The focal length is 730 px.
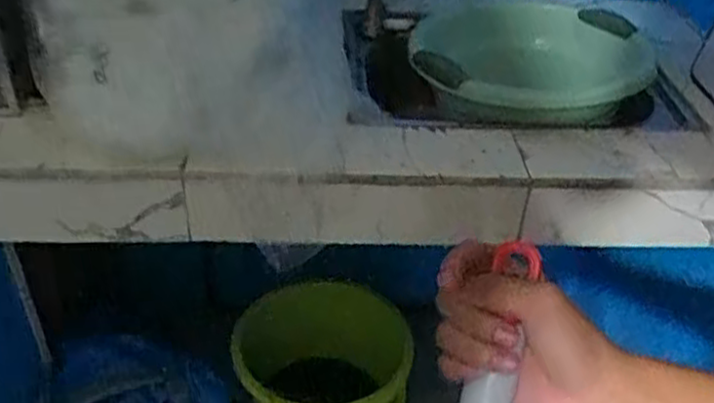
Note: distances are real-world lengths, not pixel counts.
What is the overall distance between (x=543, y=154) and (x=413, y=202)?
7.83 inches

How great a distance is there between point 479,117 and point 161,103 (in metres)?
0.399

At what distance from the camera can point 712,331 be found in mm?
949

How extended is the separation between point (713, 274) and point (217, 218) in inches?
24.85

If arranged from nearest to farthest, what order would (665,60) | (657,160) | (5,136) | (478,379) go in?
(478,379) → (5,136) → (657,160) → (665,60)

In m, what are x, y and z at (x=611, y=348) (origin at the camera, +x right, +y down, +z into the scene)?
(0.141, 0.082, 0.403)

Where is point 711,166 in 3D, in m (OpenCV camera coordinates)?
(0.437, -0.043, 0.894)

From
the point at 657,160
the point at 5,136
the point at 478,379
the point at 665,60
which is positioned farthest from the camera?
the point at 665,60

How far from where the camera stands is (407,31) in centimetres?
113.8

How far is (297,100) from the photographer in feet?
3.991

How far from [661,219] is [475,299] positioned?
58.2 centimetres

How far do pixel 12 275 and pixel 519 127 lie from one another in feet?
2.174

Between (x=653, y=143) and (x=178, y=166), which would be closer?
(x=178, y=166)

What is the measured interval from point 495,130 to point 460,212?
133 mm

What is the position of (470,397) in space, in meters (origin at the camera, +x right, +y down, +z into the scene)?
(0.064, 0.111, 0.412)

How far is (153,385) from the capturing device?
3.810 feet

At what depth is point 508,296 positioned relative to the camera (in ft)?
1.337

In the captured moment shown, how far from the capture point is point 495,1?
3.864ft

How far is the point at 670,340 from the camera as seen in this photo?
0.957 meters

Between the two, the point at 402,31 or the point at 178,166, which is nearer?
the point at 178,166

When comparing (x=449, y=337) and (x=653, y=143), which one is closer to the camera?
(x=449, y=337)

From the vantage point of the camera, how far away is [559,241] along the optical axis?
892mm

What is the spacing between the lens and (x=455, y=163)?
0.887 meters
